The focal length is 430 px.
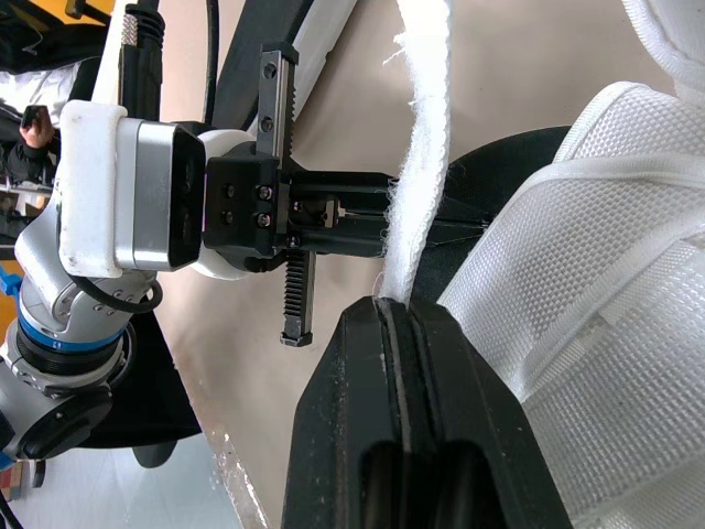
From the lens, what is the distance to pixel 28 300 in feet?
0.751

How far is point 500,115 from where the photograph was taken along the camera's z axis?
17.8 cm

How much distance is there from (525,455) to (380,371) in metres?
0.023

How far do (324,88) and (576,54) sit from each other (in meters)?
0.142

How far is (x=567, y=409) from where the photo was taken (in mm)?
93

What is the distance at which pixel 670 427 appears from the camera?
79 mm

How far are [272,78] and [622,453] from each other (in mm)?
158

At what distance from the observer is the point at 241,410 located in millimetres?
287

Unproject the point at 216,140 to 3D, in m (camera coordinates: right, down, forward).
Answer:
(-0.054, -0.051, 0.171)

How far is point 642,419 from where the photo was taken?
0.082 m

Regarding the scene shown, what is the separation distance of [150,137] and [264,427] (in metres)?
0.205

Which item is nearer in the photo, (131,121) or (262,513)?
(131,121)

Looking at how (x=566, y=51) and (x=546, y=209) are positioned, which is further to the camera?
(x=566, y=51)

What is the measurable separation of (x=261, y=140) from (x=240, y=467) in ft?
0.712

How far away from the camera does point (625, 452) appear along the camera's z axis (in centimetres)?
8.3

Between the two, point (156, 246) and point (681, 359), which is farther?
point (156, 246)

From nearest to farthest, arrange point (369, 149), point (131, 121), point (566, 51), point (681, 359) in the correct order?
point (681, 359), point (131, 121), point (566, 51), point (369, 149)

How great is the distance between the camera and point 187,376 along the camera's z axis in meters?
0.346

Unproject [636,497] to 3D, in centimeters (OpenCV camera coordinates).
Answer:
(5.6, 4.5, 8.5)

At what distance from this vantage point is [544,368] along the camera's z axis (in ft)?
0.330

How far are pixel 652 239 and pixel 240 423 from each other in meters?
0.262

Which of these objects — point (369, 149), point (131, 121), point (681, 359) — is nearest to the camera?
point (681, 359)

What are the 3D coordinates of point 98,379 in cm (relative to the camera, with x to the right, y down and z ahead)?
(-16.8, 7.4, 28.4)
